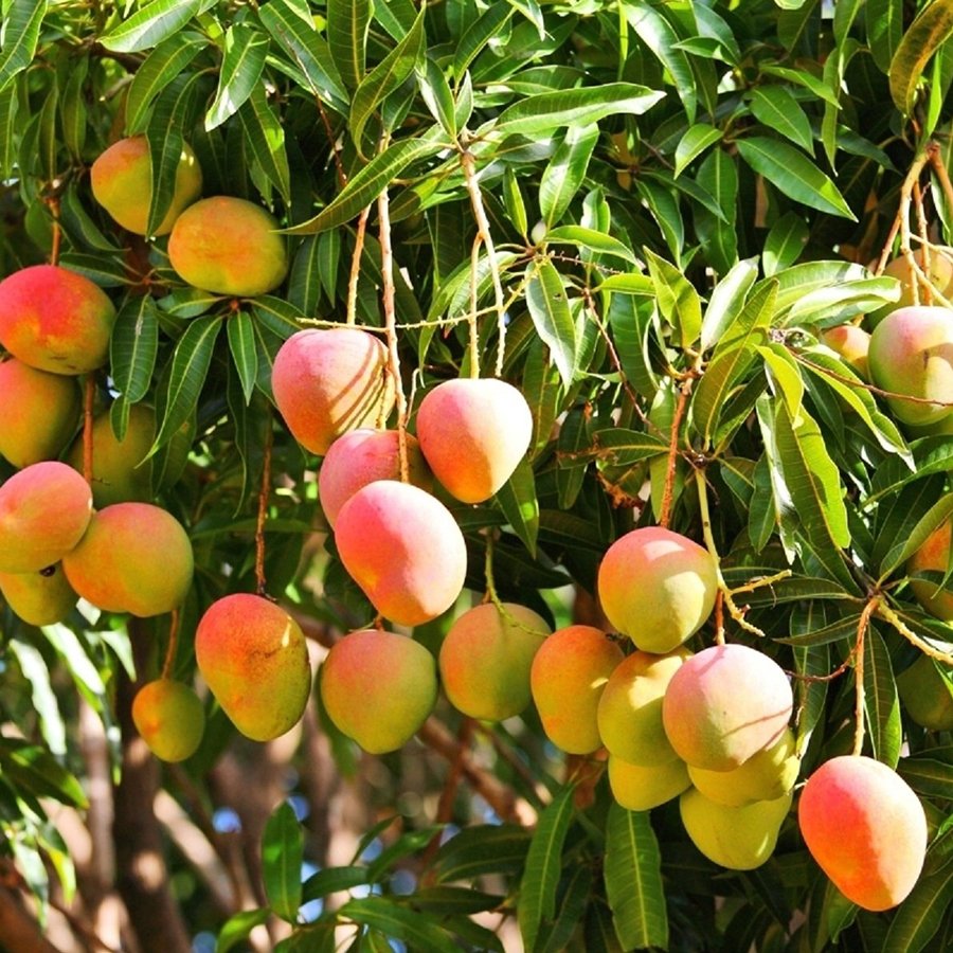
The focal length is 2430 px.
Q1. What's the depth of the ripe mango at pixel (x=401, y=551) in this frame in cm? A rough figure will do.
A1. 165 centimeters

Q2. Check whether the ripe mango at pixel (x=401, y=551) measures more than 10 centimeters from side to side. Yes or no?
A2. no

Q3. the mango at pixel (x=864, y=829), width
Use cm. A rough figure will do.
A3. 8 centimeters

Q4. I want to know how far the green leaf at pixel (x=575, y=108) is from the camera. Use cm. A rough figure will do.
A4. 192 centimeters

